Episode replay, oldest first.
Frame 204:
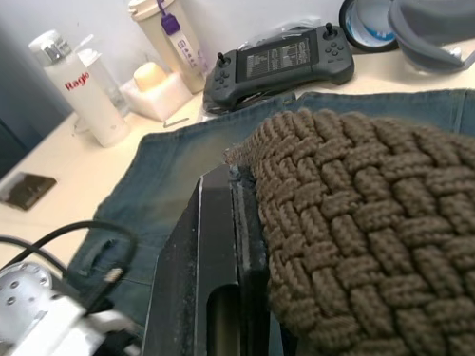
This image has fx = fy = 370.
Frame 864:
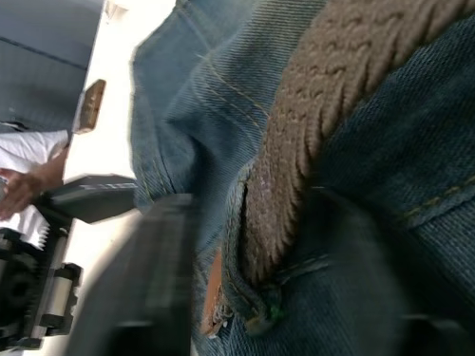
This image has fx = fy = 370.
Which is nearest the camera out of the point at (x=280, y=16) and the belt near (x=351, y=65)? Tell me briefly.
The belt near (x=351, y=65) is closer.
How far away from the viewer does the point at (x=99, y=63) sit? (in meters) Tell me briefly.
It's about 0.593 metres away.
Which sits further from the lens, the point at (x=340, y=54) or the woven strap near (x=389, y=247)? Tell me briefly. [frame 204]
It would be the point at (x=340, y=54).
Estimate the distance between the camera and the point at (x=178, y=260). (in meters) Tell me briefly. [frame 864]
Approximately 0.070 metres.
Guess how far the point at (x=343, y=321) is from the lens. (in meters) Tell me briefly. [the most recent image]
Around 0.086 metres.
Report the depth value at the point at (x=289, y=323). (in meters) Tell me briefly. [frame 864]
Roughly 0.096 metres.
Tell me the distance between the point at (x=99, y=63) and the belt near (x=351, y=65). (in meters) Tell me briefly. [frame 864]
Looks like 0.605 metres.
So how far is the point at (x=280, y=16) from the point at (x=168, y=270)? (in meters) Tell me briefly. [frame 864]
They're about 0.087 metres apart.
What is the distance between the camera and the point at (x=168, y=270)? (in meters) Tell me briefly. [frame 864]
The camera is 0.067 metres from the point at (x=168, y=270).
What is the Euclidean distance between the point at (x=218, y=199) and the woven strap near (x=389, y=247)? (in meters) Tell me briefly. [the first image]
Around 0.032 metres.
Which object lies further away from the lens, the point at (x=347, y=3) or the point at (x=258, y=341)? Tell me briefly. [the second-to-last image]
I think the point at (x=347, y=3).
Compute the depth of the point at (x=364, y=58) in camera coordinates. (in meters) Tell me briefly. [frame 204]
Looks like 0.553 metres.
